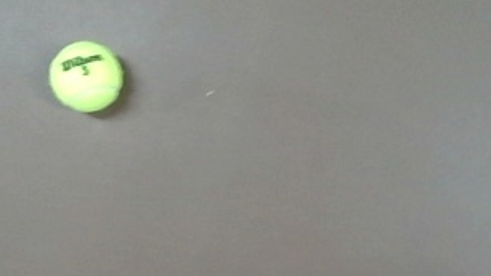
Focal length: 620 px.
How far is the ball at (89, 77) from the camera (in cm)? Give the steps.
Real size ≈ 7.0 cm
Opposite edges: (50, 77), (122, 77)
Apparent size = 122 - 50 = 72 px
Depth = focal length * real size / apparent size = 620 * 7.0 / 72 = 60.3 cm
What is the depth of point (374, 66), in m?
0.625
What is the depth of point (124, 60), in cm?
64.5
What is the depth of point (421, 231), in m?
0.637
